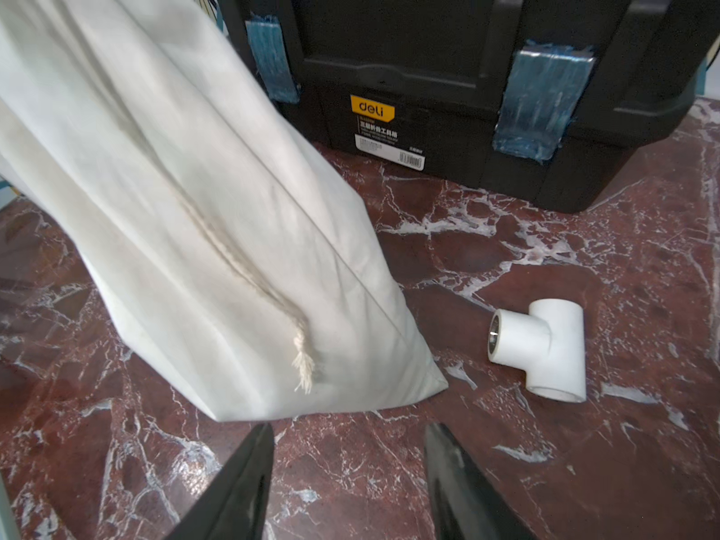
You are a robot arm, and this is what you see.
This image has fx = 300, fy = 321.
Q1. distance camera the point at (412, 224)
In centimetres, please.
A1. About 32.1 cm.

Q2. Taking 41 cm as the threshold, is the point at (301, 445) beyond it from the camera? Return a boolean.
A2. false

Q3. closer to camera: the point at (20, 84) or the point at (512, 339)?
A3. It's the point at (20, 84).

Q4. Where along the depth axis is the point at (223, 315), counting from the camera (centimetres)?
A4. Its depth is about 11.7 cm.

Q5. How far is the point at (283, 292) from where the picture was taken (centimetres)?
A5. Depth: 12.5 cm.

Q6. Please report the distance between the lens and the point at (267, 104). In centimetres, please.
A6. 10.8 cm from the camera.

